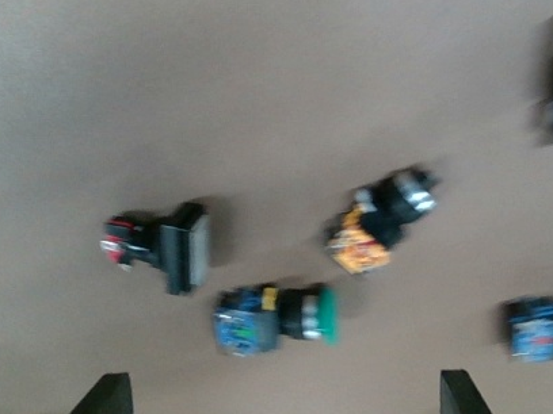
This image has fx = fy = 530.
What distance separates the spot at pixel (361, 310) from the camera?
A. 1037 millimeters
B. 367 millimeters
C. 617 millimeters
B. 367 millimeters
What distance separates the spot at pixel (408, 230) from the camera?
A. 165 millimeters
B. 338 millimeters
B. 338 millimeters
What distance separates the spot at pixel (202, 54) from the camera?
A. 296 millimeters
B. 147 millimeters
A. 296 millimeters
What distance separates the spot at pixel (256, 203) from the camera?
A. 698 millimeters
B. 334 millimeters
B. 334 millimeters
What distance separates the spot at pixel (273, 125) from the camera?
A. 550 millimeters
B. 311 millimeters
B. 311 millimeters
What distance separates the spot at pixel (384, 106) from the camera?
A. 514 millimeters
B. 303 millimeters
B. 303 millimeters
